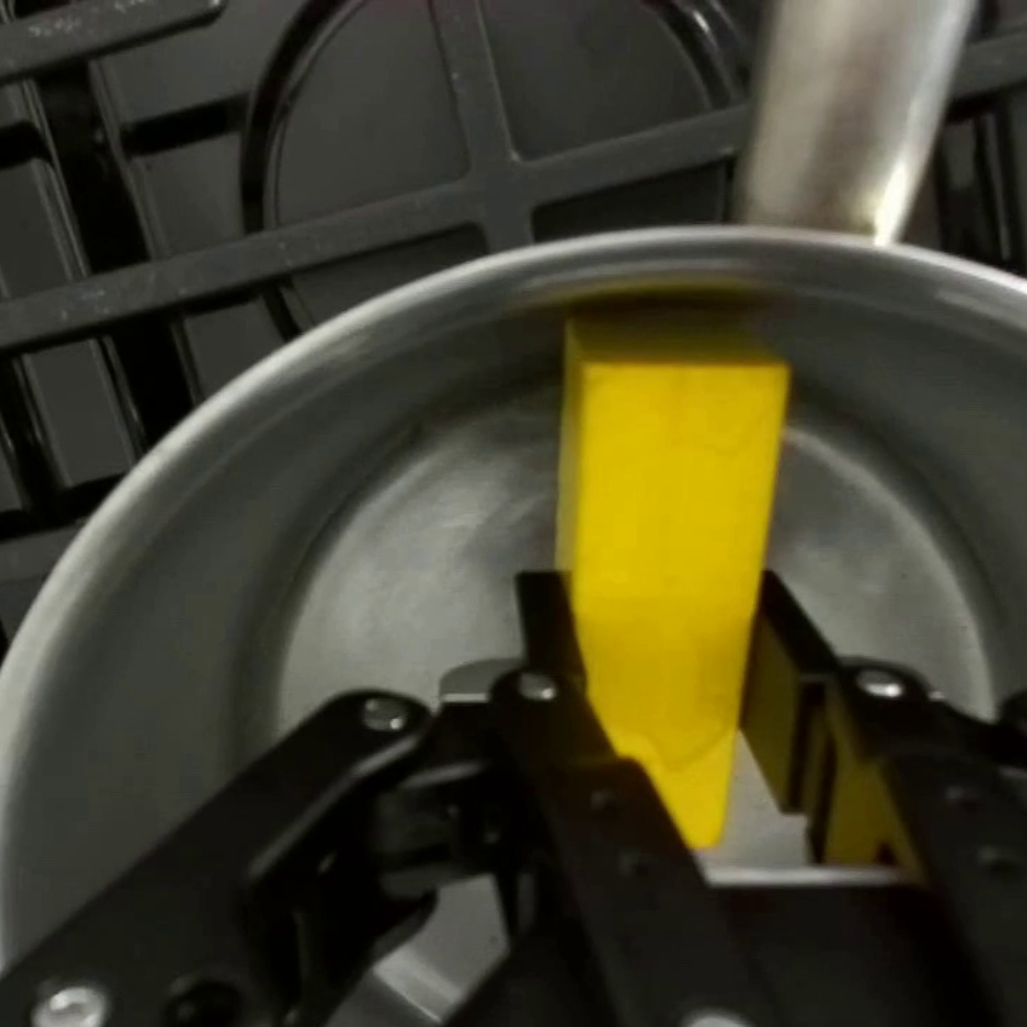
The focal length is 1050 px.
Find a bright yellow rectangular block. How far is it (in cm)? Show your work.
Pixel: (678, 387)
Edges: (568, 573), (759, 582)
Apparent span = sqrt((759 - 568)^2 + (582 - 573)^2) = 191 px
Real span: about 2.9 cm
Distance = focal length * real span / apparent span = 1050 * 2.9 / 191 = 15.9 cm
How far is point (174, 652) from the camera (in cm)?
19.6
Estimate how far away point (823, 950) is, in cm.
8.7
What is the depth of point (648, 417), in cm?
15.3
